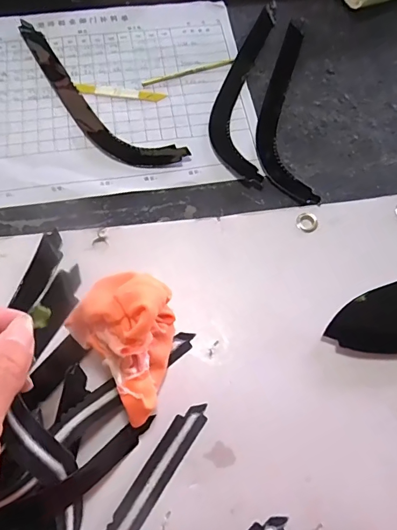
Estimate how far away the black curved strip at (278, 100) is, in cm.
37.0
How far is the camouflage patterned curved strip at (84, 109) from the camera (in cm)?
36.4
